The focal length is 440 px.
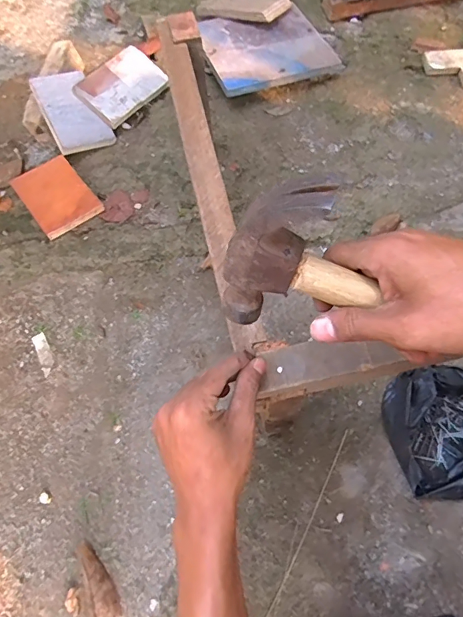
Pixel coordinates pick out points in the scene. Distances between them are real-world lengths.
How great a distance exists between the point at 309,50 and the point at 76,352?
0.744 metres

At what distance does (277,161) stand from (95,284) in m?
0.406

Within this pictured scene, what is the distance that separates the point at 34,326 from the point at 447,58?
3.126ft

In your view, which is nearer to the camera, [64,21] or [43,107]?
[43,107]

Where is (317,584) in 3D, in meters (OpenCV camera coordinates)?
(0.113, 0.361, 0.579)

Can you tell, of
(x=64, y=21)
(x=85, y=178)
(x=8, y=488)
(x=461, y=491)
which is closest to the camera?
(x=461, y=491)

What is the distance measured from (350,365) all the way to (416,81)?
2.527 feet

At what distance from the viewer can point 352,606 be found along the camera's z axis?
56.6 centimetres

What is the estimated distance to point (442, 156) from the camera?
0.824 meters

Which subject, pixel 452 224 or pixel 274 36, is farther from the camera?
pixel 274 36

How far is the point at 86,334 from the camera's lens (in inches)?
29.16

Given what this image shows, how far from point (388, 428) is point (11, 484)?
55.7 centimetres

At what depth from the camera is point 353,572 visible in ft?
1.916

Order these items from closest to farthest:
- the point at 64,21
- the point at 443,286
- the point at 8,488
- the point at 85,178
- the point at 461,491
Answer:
the point at 443,286, the point at 461,491, the point at 8,488, the point at 85,178, the point at 64,21

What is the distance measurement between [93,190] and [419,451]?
2.325 feet

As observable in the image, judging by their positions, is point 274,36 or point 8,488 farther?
point 274,36

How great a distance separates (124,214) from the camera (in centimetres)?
81.3

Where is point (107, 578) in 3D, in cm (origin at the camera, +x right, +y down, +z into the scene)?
(-16.7, 36.4, 59.7)

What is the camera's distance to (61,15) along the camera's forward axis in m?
1.046

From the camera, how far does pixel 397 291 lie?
259 mm

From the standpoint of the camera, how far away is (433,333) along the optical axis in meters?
0.245

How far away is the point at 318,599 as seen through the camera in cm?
57.3

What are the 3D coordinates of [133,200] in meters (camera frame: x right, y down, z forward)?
(-0.183, -0.202, 0.825)
